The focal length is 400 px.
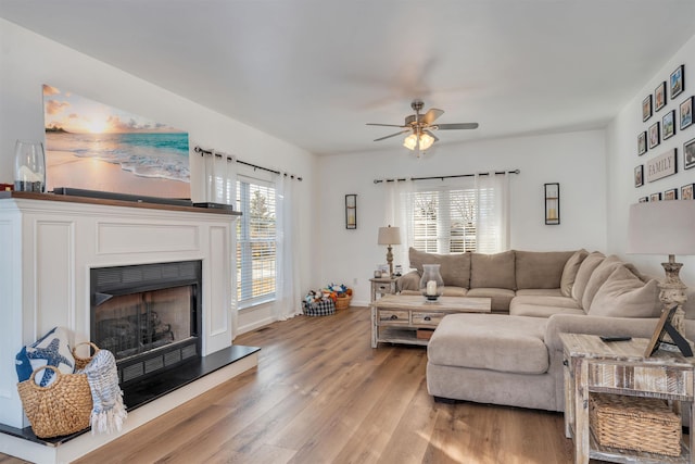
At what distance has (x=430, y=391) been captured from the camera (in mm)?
2771

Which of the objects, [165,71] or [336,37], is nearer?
[336,37]

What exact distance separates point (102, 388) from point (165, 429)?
0.49 metres

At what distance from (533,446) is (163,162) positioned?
3461mm

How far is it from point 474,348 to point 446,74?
89.7 inches

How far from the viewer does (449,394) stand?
273 cm

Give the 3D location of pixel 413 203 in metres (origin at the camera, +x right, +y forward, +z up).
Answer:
(1.04, 6.28, 0.45)

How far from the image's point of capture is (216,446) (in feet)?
7.27

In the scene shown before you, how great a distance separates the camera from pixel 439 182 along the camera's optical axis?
6.16 meters

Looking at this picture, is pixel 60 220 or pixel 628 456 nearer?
pixel 628 456

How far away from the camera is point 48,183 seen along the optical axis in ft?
8.79

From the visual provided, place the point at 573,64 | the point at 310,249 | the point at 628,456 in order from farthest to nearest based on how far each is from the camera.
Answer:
the point at 310,249, the point at 573,64, the point at 628,456

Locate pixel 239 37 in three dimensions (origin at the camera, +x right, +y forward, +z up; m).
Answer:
(-0.76, 2.80, 1.37)

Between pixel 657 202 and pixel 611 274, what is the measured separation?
1.38m

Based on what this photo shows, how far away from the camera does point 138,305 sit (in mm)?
2943

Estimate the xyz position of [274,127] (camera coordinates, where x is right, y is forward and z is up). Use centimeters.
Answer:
(-94, 511, 134)

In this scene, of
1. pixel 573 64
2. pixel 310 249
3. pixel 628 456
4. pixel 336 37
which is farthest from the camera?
pixel 310 249

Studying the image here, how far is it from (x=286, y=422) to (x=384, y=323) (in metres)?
1.72

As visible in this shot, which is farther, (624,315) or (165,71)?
(165,71)

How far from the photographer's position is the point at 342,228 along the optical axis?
6.76 metres

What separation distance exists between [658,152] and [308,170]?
4609 millimetres

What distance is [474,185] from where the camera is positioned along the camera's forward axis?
235 inches

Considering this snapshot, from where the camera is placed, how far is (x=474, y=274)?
5.42 meters
